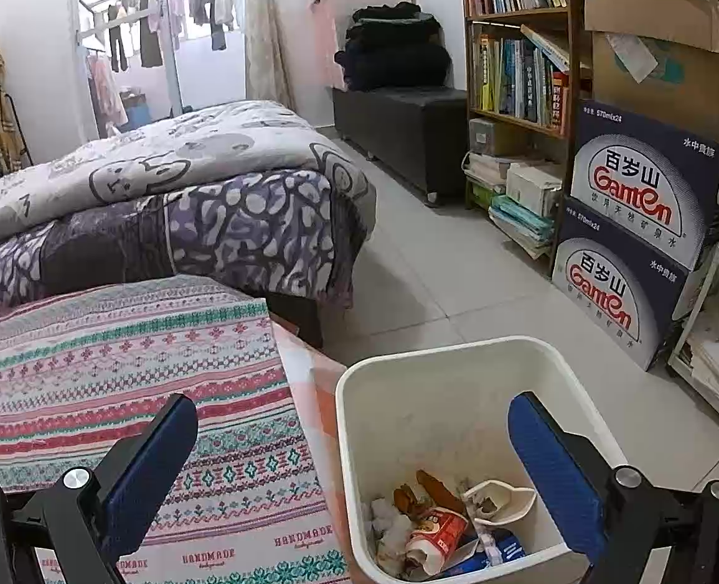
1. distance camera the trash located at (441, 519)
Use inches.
Seen from the camera, the trash located at (441, 519) lies at a depth of 15.0in.
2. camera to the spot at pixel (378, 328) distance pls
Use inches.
The estimated depth of the spot at pixel (378, 328) from the camera is 32.2in.
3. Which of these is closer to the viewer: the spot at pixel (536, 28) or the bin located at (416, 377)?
Of the spot at pixel (536, 28) and the bin located at (416, 377), the one in front from the camera's view is the bin located at (416, 377).
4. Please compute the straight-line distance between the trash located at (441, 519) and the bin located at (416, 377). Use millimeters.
From the trash located at (441, 519) to the bin located at (416, 377) it is 183mm.
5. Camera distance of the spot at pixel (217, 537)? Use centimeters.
The estimated depth of the spot at pixel (217, 537) from the camera is 21.8cm.
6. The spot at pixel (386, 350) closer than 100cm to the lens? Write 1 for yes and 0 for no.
1
